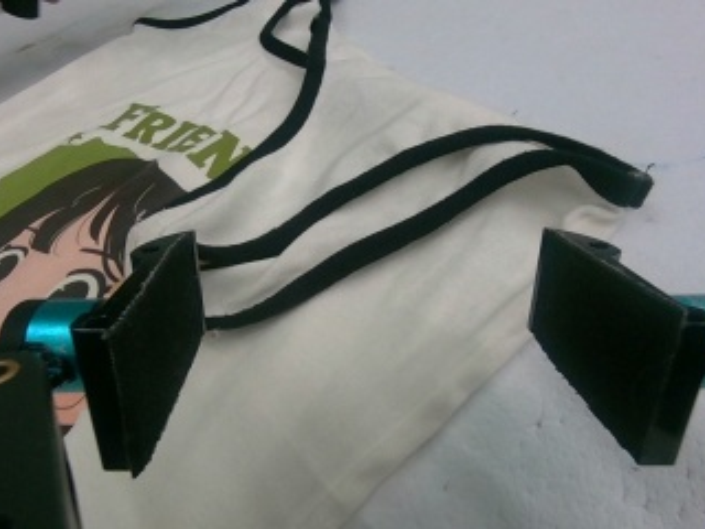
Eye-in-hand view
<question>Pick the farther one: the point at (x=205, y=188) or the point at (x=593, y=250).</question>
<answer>the point at (x=205, y=188)</answer>
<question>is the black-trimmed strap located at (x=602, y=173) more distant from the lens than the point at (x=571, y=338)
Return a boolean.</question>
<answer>true</answer>
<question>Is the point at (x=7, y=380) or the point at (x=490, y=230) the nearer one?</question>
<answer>the point at (x=7, y=380)</answer>
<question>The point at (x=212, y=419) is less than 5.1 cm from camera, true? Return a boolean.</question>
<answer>false</answer>
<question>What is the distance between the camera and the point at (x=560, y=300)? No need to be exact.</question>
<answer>about 9 cm</answer>
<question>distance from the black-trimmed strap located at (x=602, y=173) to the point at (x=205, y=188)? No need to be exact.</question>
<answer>about 15 cm</answer>
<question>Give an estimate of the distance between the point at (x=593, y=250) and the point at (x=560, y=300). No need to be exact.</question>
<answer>about 1 cm</answer>
